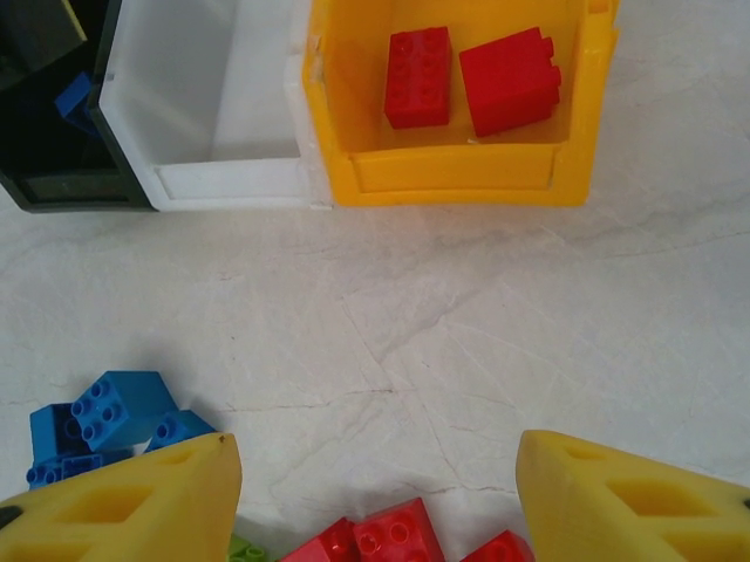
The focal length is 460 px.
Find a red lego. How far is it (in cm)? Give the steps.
Position in the image: (417, 88)
Endpoints: (416, 127), (419, 32)
Span in the image = √((419 − 416)² + (127 − 32)²) = 95 px
True span ≈ 5.0 cm
Depth = focal length × true span / span in the image = 460 × 5.0 / 95 = 24.2 cm
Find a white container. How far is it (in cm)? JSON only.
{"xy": [204, 104], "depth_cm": 29.8}
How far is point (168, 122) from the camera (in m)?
0.271
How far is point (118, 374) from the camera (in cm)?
26.2
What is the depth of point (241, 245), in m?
0.290
